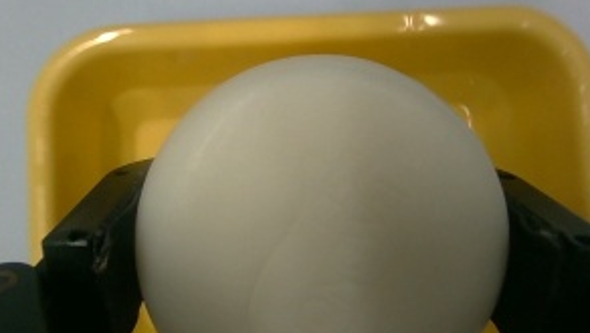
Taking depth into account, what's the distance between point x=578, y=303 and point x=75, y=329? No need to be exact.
Just about 7 cm.

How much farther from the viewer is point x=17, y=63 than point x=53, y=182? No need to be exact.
It's 3 cm farther away.

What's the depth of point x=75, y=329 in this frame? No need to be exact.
Around 6 cm.

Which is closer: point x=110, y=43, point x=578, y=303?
Point x=578, y=303 is closer.

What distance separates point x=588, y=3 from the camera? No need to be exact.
About 14 cm.

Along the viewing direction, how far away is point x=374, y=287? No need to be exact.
Roughly 6 cm.

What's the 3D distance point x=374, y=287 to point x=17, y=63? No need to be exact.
roughly 13 cm

